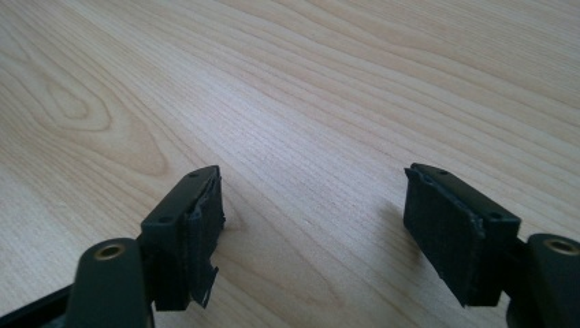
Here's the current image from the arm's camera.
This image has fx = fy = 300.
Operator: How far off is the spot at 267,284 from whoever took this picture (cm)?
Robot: 9.4 cm.
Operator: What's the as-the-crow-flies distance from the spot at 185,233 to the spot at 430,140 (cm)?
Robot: 10.5 cm.
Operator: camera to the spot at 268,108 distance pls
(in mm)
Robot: 133 mm.
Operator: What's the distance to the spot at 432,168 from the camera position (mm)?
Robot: 86 mm.
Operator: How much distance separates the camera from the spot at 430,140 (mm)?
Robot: 125 mm.
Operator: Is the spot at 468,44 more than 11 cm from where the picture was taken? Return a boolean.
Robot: True
